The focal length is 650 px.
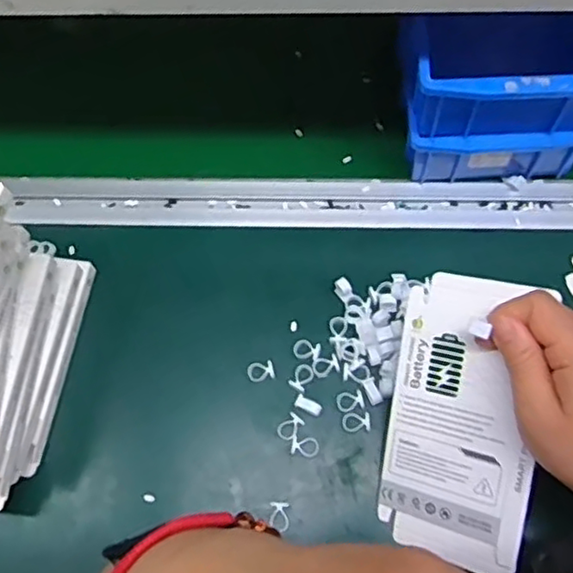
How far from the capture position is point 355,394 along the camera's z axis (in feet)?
1.455

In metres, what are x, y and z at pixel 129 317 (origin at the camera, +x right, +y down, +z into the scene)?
(-0.115, 0.023, 0.481)

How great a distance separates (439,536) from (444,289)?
5.96 inches

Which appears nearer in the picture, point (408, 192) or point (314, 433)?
point (314, 433)

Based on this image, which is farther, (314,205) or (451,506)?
(314,205)

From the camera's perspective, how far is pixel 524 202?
1.660 feet

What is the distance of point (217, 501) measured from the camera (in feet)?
1.410

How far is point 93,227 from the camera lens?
504 mm

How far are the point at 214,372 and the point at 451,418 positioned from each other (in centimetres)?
16.8

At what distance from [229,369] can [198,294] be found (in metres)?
0.062

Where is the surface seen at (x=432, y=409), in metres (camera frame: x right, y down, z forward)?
(0.089, 0.076, 0.400)

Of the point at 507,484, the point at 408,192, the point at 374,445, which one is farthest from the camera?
the point at 408,192

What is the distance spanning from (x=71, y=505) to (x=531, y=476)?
11.48 inches

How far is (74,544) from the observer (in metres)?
0.423

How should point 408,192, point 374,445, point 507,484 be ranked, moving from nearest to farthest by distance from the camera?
point 507,484 < point 374,445 < point 408,192

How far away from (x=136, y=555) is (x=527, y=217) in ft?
1.273

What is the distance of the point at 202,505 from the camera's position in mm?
430

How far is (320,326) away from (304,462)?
0.094 m

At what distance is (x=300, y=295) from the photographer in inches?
18.76

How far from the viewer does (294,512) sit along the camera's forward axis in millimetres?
423

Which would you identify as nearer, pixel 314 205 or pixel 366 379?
pixel 366 379

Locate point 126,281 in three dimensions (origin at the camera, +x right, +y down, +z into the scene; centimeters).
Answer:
(-12.0, -0.4, 48.9)

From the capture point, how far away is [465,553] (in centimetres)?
39.2
